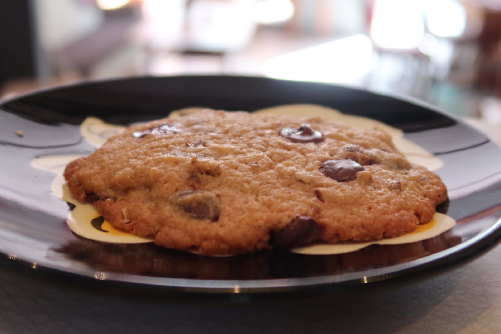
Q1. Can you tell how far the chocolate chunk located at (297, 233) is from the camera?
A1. Along the camera's viewing axis, the chocolate chunk located at (297, 233) is 16.6 cm out.

